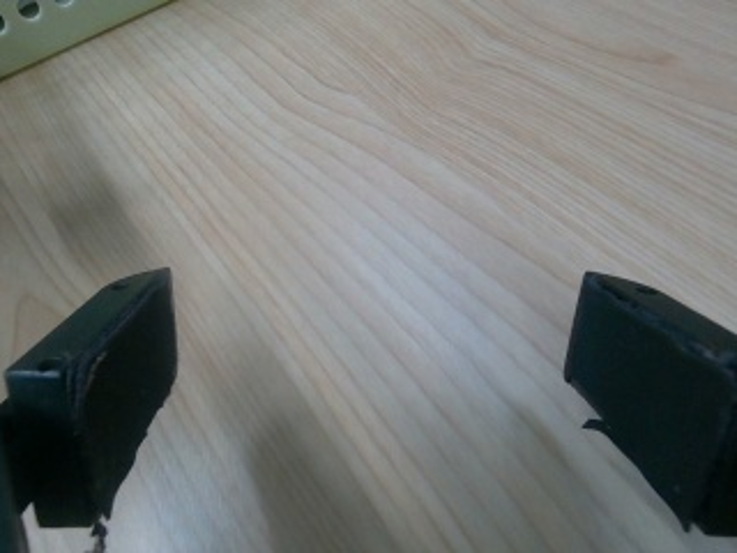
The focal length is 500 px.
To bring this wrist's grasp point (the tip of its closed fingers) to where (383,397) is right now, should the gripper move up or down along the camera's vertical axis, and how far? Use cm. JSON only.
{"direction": "down", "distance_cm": 2.3}

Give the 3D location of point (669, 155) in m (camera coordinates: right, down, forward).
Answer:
(0.092, -0.037, 0.162)

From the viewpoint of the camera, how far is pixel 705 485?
67mm

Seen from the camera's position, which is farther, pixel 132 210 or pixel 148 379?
pixel 132 210

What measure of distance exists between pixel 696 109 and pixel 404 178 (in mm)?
99

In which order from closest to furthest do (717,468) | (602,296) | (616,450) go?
(717,468)
(602,296)
(616,450)

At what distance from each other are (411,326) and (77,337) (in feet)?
0.29

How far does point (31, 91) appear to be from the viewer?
0.20 metres

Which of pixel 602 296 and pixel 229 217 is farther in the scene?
pixel 229 217

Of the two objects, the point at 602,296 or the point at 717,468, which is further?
the point at 602,296

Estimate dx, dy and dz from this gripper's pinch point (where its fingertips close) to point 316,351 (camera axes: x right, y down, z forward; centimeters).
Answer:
(-1.2, 1.3, 1.7)

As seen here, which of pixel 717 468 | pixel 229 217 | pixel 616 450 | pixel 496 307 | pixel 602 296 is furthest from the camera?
pixel 229 217

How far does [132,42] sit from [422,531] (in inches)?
8.89

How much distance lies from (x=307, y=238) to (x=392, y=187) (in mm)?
32

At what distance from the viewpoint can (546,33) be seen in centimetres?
20.1

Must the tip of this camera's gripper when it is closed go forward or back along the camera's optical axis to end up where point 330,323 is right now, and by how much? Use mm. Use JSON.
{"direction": "forward", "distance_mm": 22}

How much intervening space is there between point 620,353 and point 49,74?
0.785 ft

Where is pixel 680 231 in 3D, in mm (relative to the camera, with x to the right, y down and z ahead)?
(85, -12, 145)

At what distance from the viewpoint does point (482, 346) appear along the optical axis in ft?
0.42

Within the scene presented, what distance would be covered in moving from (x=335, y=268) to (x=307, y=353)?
2.7 centimetres

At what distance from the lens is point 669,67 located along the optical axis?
185 millimetres

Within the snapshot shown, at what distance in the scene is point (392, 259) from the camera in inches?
5.72

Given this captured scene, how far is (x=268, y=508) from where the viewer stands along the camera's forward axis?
11.0 centimetres

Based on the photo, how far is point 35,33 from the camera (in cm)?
20.1

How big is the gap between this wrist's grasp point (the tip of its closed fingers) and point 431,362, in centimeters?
2.7

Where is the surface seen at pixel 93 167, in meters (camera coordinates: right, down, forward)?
(-0.100, -0.040, 0.173)

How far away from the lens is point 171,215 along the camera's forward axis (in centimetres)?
15.9
